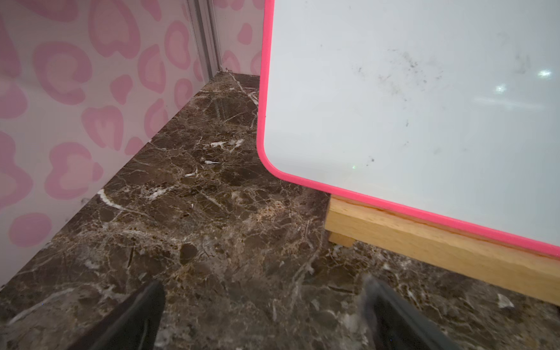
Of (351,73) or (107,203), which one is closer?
(351,73)

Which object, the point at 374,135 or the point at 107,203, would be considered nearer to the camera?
the point at 374,135

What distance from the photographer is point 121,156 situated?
290 mm

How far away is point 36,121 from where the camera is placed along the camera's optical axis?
195mm

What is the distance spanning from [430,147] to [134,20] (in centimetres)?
36.4

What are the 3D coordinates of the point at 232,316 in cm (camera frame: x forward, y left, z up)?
(15.2, 3.5, -9.4)

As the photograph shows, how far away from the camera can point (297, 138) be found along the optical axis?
15.0 centimetres

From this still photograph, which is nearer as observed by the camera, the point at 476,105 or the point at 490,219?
the point at 476,105

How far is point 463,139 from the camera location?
123 mm

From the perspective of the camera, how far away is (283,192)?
0.224 m

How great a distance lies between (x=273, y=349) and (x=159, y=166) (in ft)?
0.686

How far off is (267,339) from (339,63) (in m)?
0.169

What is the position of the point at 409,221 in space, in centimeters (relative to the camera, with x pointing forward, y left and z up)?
(14.1, -8.0, -2.7)

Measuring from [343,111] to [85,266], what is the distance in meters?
0.233

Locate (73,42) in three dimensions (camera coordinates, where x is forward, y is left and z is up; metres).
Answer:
(0.210, 0.224, 0.134)

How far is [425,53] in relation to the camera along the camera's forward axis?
0.111 meters

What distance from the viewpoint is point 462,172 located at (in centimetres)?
13.0

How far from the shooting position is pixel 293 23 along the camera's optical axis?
0.122 m

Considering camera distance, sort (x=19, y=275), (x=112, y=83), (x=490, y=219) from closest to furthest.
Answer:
(x=490, y=219), (x=19, y=275), (x=112, y=83)

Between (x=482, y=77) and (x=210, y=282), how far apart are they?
20.3 centimetres

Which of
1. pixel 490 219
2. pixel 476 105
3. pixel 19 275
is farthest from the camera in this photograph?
pixel 19 275

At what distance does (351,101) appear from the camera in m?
0.130

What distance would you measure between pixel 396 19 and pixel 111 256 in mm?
254
